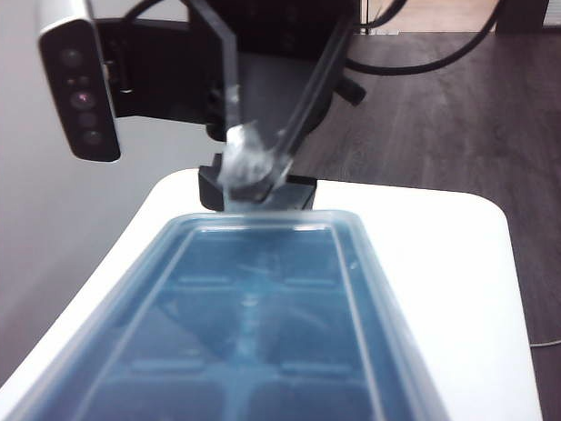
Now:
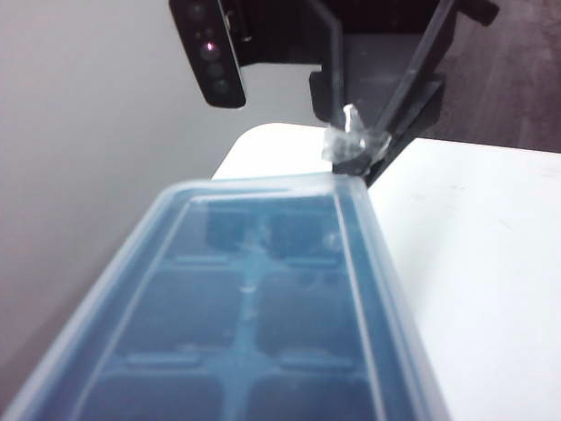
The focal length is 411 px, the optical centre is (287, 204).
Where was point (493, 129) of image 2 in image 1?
[401, 166]
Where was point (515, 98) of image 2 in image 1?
[417, 138]
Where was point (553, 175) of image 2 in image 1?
[437, 210]
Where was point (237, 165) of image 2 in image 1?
[155, 210]
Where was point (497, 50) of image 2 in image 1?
[401, 95]
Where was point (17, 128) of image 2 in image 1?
out of view
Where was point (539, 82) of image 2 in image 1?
[437, 123]
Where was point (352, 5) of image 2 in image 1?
moved
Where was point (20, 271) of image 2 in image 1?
out of view
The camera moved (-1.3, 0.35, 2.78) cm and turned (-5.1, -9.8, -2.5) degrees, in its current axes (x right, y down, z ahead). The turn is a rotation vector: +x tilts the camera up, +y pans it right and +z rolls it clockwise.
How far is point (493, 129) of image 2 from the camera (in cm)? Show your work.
Match in image 1: (401, 166)
Lens distortion: small
Without the rotation = (401, 166) rotated by (5.1, 9.8, 2.5) degrees = (486, 132)
Shift in x = 486 − 493 = -7 px, too small to triangulate
Estimated depth ≈ 168.6 cm
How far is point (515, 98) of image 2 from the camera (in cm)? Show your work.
Match in image 1: (417, 138)
Lens distortion: small
Without the rotation = (417, 138) rotated by (5.1, 9.8, 2.5) degrees = (507, 101)
Shift in x = 507 − 515 = -8 px, too small to triangulate
Estimated depth ≈ 182.4 cm
